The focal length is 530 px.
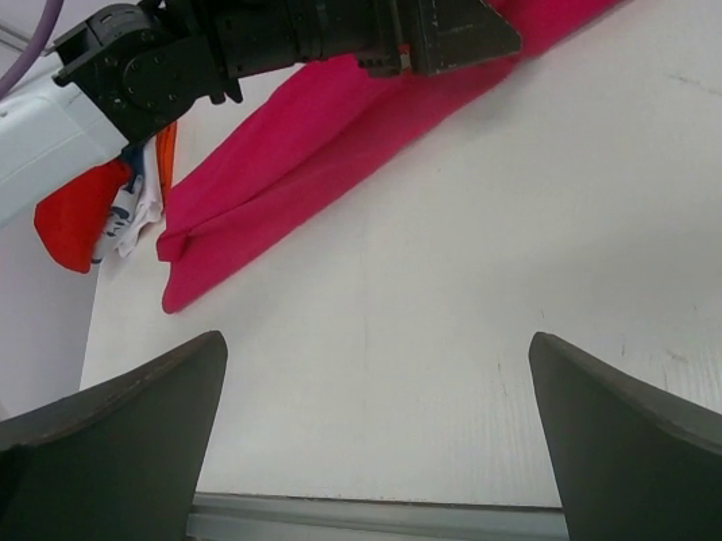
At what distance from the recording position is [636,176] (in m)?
0.33

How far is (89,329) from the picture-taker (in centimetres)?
86.1

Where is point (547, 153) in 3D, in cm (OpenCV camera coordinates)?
(13.4, -8.4, 37.5)

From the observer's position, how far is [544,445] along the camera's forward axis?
1.078ft

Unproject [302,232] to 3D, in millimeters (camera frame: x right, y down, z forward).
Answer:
(-59, -38, 543)

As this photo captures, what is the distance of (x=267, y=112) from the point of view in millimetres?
630

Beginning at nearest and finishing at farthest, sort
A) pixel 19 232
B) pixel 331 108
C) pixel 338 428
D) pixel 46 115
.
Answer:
pixel 46 115 → pixel 338 428 → pixel 331 108 → pixel 19 232

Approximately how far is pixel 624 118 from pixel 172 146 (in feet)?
2.19

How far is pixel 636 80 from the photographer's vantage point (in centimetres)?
34.5

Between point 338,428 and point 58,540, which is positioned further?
point 338,428

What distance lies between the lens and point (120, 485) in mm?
90

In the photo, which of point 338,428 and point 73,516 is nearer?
point 73,516

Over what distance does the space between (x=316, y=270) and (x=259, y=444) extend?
6.97 inches

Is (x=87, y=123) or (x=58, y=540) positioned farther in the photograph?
(x=87, y=123)

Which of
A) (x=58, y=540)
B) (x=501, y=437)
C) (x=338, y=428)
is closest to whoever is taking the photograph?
(x=58, y=540)

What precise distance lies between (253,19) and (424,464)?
0.32 m

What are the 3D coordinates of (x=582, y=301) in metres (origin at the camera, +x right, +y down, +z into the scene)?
(0.142, 0.020, 0.332)

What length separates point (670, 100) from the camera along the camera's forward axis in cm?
32.6

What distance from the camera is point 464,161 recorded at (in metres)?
0.42

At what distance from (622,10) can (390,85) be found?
7.76 inches

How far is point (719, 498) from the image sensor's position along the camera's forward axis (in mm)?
64

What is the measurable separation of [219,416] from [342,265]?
221 millimetres

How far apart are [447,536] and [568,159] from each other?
0.27 meters
